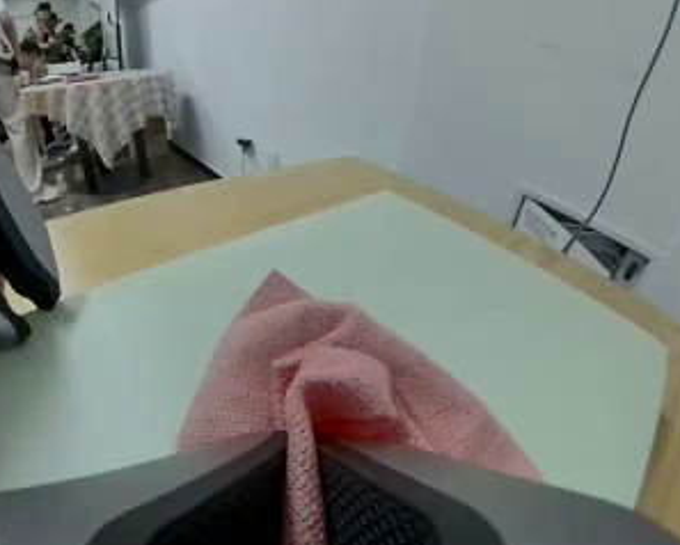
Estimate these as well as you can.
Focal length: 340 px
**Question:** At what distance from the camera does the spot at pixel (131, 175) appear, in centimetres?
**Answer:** In this image, the depth of the spot at pixel (131, 175) is roughly 220.3 centimetres.

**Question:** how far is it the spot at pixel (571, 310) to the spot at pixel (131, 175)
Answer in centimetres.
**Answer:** As the crow flies, the spot at pixel (571, 310) to the spot at pixel (131, 175) is 270.8 centimetres.

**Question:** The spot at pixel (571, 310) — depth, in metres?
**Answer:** From the viewpoint of this photo, the spot at pixel (571, 310) is 0.190 metres away.

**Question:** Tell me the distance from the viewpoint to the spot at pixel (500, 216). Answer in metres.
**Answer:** The range from the camera to the spot at pixel (500, 216) is 0.765 metres.

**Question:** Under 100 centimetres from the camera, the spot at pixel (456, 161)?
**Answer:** yes

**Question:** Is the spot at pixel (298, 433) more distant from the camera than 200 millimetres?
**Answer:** no

